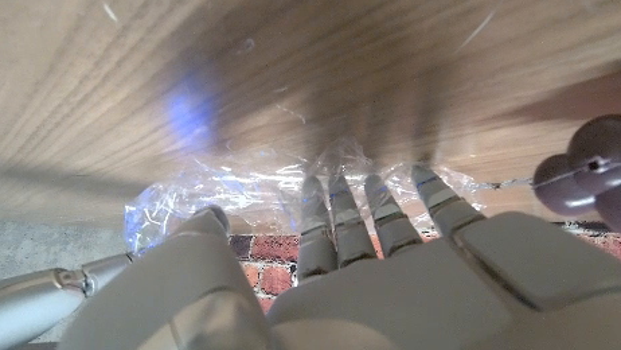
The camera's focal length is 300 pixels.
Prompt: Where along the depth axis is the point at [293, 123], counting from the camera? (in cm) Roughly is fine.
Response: I'd estimate 14 centimetres.

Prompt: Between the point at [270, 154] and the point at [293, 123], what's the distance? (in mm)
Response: Somewhere around 40 millimetres.

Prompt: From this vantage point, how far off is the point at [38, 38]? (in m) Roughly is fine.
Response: I'd estimate 0.09 metres.

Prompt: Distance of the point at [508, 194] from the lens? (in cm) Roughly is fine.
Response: 25 centimetres from the camera.

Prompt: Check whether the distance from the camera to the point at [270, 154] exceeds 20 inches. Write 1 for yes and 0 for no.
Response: 0

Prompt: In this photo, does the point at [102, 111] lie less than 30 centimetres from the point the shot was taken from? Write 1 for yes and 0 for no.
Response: 1

